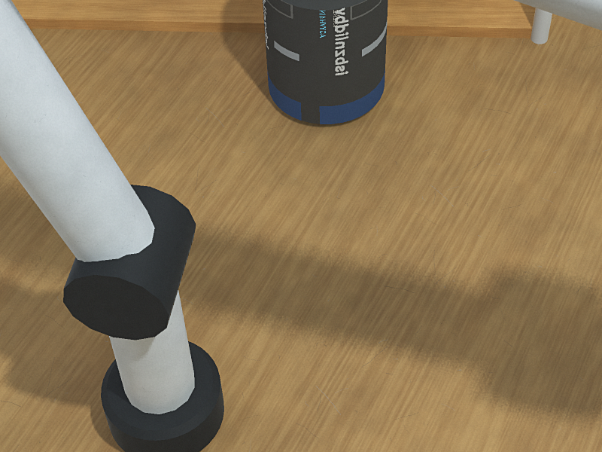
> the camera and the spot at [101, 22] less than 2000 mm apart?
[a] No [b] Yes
b
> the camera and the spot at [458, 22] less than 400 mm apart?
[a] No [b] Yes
a
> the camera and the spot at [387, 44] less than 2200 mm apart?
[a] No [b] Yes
b
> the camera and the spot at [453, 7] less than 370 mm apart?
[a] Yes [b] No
b
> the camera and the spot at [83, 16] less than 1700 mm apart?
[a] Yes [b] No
a
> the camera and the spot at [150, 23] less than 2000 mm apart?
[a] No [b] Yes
b
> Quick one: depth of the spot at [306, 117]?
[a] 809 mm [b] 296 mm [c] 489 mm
a
